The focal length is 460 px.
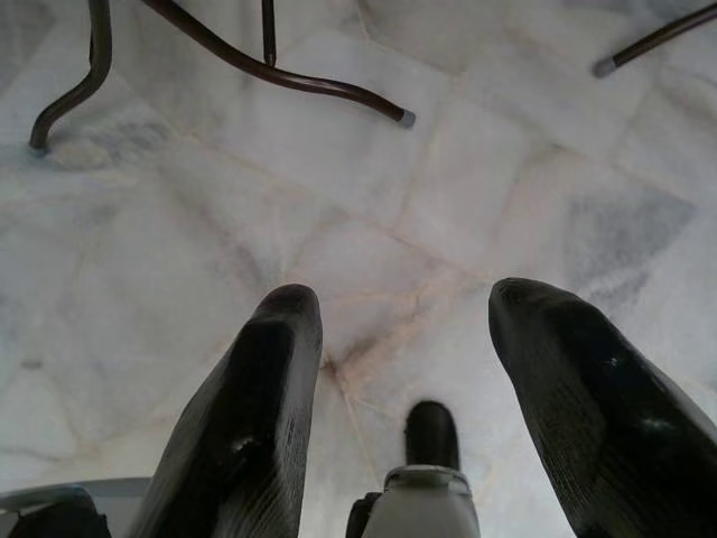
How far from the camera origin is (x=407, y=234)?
27.40 inches

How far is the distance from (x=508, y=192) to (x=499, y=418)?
0.336m

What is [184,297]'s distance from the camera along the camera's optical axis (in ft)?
2.297

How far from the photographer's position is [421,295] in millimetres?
674

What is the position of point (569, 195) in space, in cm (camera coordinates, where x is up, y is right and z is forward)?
(10.9, 32.0, 69.3)

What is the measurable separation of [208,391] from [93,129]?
91.6 centimetres

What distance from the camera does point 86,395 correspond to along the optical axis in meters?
0.682

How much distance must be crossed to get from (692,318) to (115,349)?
0.853m

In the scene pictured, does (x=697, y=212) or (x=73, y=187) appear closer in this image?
(x=697, y=212)

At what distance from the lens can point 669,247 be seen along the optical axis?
66.6 centimetres

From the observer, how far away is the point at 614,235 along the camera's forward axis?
675 millimetres

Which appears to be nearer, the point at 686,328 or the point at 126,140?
the point at 686,328

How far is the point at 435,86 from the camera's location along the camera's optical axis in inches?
30.20

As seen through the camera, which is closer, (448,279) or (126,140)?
(448,279)

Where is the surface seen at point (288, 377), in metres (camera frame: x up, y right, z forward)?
(-0.016, -0.010, 0.065)

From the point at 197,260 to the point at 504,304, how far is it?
680 millimetres

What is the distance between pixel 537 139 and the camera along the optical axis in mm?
724

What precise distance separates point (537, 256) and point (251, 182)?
462 mm

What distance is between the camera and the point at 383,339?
66.3 cm

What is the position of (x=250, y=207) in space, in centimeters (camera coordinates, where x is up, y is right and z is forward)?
(9.4, -17.8, 72.5)

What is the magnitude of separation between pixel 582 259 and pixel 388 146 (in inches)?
13.56
